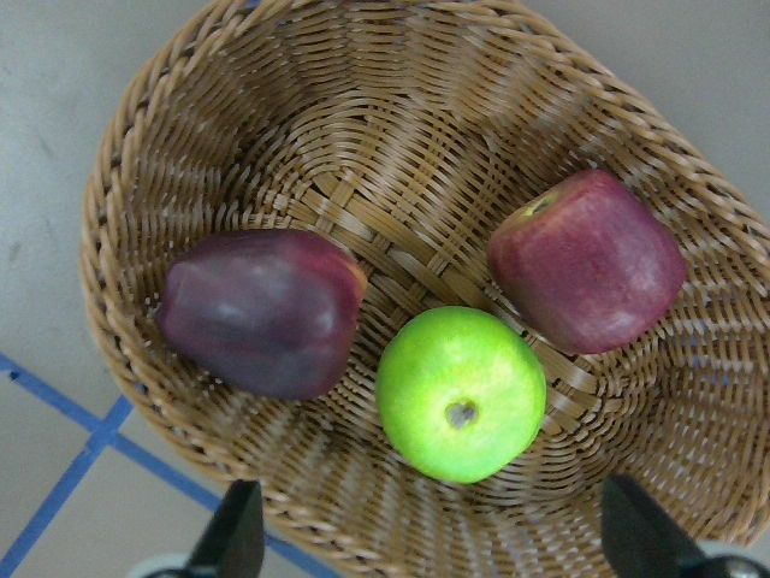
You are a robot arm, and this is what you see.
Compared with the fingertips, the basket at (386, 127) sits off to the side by 0.5 in left.
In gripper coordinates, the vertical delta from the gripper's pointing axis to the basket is 4.9 in up.
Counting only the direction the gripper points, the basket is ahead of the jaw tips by 5.3 in.
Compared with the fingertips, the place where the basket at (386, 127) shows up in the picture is higher.
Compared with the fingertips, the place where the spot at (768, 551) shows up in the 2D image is lower.
